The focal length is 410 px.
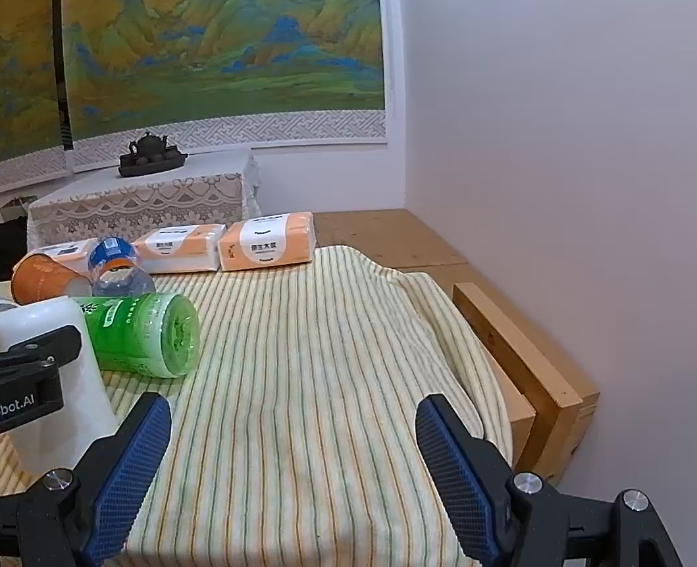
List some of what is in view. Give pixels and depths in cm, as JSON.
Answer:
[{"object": "cup", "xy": [45, 280], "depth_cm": 34.8}, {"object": "wooden ledge", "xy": [520, 342], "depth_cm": 39.9}]

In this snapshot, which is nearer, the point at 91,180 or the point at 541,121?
the point at 541,121

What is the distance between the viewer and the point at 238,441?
24.4cm

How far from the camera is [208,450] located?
0.771 feet

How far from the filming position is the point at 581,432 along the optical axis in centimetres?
80.7

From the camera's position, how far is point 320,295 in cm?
43.0

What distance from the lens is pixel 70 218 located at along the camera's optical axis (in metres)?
1.04

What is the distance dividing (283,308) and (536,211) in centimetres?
83.4

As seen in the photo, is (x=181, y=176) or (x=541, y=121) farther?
(x=181, y=176)

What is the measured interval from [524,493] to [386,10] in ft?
6.61

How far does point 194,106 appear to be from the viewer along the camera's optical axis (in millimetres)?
1609

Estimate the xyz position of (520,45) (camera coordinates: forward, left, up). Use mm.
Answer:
(882, -484, 628)

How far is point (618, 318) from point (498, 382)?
580mm

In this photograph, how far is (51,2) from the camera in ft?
3.85

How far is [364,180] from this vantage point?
1.93 m

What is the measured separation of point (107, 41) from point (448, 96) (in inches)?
59.28

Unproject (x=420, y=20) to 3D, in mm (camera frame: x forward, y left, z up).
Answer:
(1427, -340, 1093)

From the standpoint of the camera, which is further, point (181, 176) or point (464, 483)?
point (181, 176)
